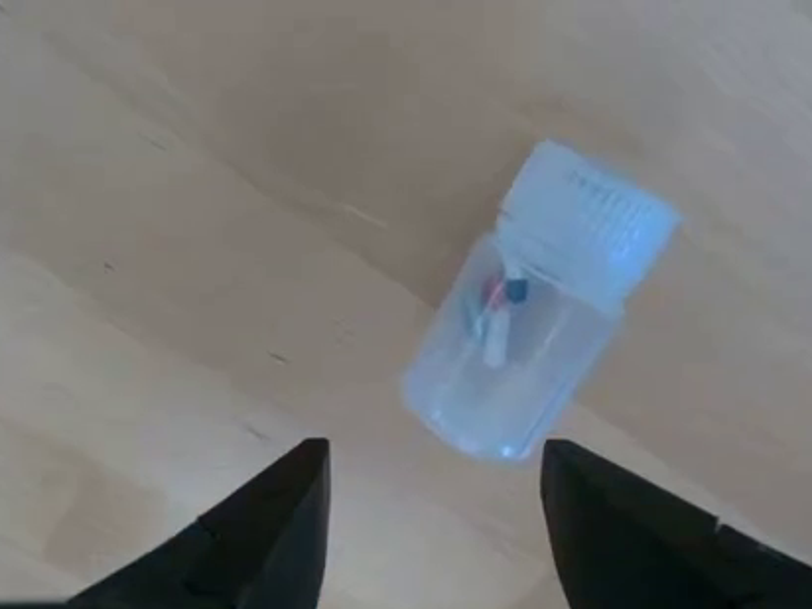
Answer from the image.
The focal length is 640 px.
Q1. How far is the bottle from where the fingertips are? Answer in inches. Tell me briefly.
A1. Looks like 2.1 inches.

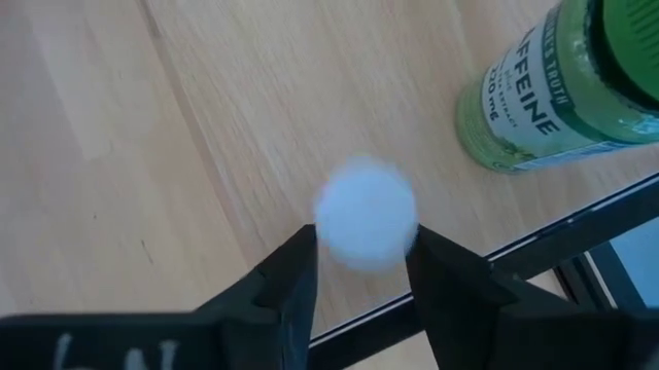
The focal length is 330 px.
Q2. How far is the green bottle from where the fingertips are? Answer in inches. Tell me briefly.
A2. Looks like 2.7 inches.

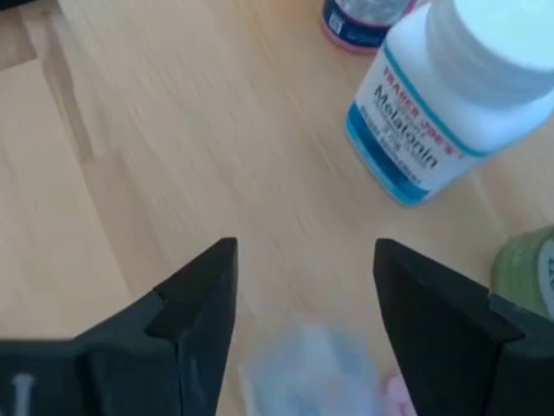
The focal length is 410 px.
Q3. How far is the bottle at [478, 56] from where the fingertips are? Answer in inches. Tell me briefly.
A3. Looks like 2.6 inches.

